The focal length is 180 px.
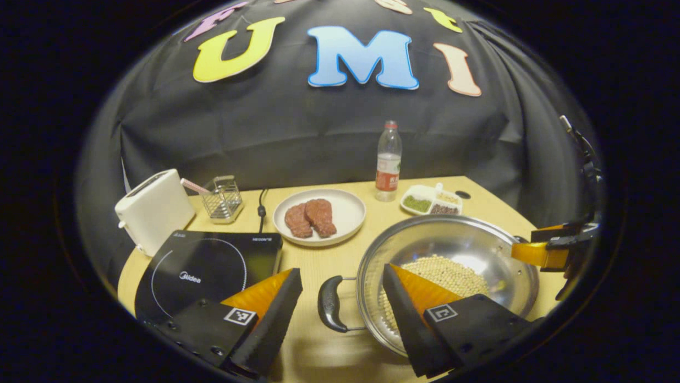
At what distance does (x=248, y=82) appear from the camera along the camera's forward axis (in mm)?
393

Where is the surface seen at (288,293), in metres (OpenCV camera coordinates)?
(-0.038, 0.084, 0.104)

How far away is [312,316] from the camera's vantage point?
18.7 cm

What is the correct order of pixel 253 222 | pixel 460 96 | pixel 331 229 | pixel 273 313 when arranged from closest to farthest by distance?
pixel 273 313
pixel 331 229
pixel 253 222
pixel 460 96

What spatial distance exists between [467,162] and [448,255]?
54.8cm

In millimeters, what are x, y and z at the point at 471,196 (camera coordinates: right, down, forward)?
(427, 18, 452)

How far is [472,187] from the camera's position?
20.02 inches

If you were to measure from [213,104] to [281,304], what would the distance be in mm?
635

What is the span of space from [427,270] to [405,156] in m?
0.43

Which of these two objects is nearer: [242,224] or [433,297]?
[433,297]

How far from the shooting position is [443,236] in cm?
26.3

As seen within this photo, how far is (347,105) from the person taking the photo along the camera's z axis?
0.48 meters

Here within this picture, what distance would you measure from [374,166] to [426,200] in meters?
0.23

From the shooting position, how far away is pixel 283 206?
0.42 m

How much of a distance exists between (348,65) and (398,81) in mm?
170

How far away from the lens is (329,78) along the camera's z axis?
0.43 meters

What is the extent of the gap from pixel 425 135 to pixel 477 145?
11.60 inches

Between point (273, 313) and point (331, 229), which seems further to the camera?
point (331, 229)

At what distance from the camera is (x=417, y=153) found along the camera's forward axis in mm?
553

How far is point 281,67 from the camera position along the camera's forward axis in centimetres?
38.9

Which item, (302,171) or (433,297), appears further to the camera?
(302,171)

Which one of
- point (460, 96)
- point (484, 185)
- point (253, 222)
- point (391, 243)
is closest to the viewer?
point (391, 243)

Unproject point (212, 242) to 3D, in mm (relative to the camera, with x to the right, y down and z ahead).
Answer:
(-236, 107, 249)
